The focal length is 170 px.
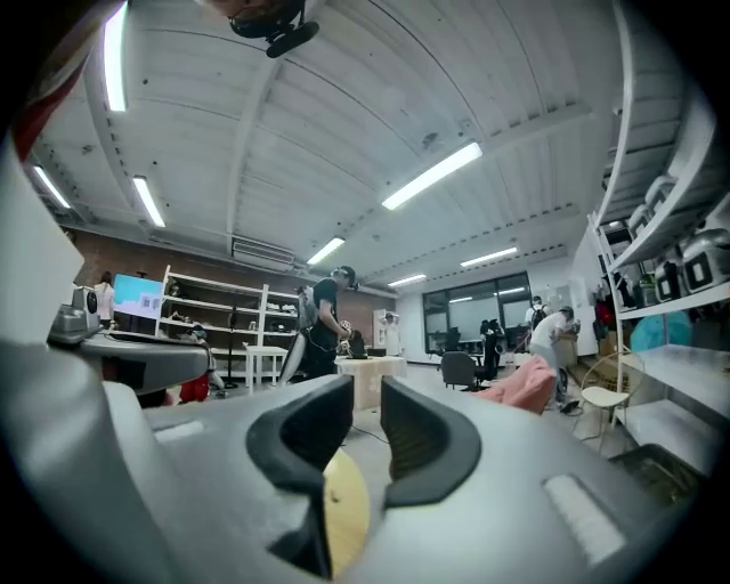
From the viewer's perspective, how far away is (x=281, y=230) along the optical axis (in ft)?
9.68

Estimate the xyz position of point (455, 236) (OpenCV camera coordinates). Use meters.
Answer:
(1.806, -1.108, 3.178)

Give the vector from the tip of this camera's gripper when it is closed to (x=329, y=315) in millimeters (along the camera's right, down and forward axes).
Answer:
(-303, 147, 1261)

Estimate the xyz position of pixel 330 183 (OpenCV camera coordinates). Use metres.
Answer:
(-0.479, -1.402, 1.982)

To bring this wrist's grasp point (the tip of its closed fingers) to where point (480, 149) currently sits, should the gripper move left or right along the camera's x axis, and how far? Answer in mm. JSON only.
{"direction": "right", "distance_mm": 1013}

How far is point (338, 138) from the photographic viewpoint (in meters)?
1.40

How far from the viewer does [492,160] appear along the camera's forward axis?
1460 millimetres

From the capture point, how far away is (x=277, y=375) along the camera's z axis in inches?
120.40

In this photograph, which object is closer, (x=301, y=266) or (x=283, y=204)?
(x=283, y=204)

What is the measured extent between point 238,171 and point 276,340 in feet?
10.44

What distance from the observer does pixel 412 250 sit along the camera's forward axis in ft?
12.50

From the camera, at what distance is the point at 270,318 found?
352.2 cm

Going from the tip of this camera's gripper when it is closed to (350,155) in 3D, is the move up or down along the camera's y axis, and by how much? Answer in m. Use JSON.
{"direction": "up", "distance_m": 1.560}

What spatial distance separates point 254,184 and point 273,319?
9.116 feet

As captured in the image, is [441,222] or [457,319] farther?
[457,319]

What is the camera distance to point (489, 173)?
165.9cm

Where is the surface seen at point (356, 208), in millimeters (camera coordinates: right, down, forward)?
(-165, -1280, 2486)

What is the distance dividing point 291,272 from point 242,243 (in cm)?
141.5

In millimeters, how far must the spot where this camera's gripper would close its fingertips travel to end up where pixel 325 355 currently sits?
1315

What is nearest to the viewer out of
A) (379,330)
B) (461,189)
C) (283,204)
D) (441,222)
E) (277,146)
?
(277,146)

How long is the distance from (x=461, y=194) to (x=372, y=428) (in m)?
3.22

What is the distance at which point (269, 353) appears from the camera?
2506mm

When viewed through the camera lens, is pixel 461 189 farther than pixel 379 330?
No

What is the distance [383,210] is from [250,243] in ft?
9.11

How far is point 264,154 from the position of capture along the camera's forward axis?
4.772 ft

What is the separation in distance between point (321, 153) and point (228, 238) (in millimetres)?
2541

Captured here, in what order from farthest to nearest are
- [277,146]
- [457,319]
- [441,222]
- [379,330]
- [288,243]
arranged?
[379,330] > [457,319] > [288,243] > [441,222] > [277,146]
